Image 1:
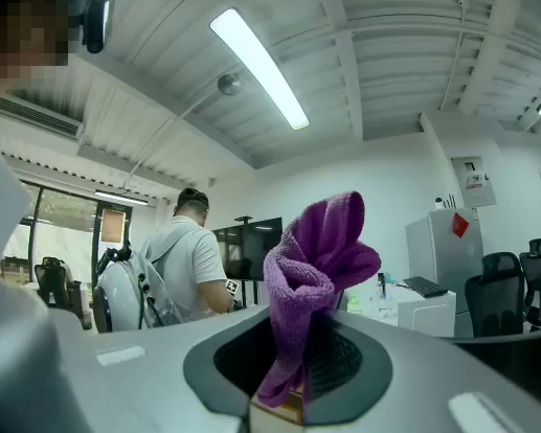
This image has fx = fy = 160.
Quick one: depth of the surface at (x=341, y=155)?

I'd estimate 5.8 feet.

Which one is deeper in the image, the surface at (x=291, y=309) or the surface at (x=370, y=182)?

That's the surface at (x=370, y=182).

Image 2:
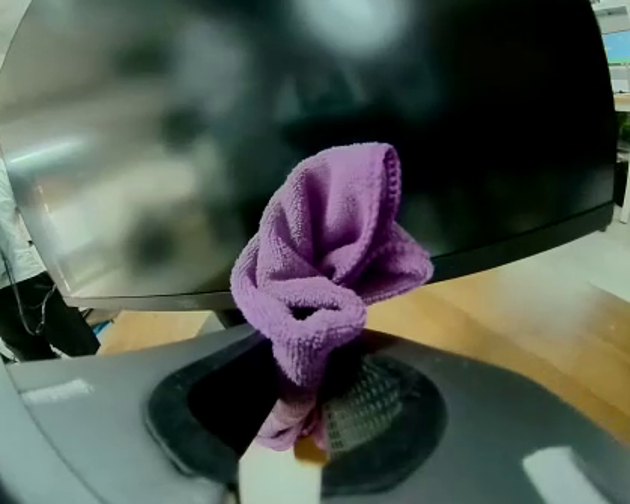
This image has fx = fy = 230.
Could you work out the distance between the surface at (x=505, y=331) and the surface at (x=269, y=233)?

They're about 0.9 feet apart.

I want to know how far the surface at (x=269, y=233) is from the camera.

Somewhere near 0.3 feet.

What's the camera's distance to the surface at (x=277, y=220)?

Close to 0.3 feet.

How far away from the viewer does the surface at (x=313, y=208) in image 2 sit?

Roughly 0.3 feet from the viewpoint.

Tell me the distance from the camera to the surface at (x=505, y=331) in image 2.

0.7 feet from the camera.

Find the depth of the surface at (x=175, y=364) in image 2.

That's 0.2 feet.

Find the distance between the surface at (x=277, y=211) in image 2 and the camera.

Its depth is about 0.3 feet.

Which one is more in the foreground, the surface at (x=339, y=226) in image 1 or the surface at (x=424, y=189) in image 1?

The surface at (x=339, y=226) in image 1 is closest.

